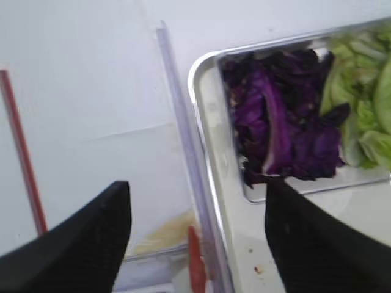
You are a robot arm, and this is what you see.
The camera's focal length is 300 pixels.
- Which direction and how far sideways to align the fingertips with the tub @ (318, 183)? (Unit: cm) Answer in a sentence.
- The lateral offset of the tub @ (318, 183) from the gripper fingertips is 12.6 cm right.
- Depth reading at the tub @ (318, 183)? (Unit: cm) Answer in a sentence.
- The tub @ (318, 183) appears at a camera distance of 30.7 cm.
